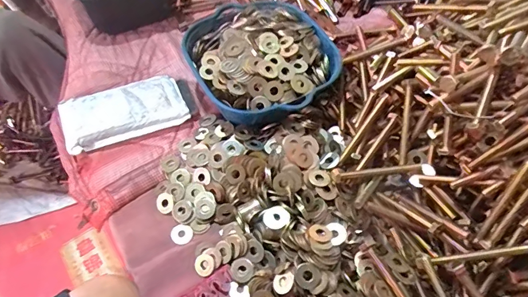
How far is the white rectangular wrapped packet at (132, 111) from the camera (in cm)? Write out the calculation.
Opposite edges: (62, 131), (182, 95)
Real span ≈ 17.0 cm
Span in the image = √((182 − 62)² + (131 − 95)²) = 125 px
Focal length ≈ 410 px
Distance = focal length × real span / span in the image = 410 × 17.0 / 125 = 55.8 cm
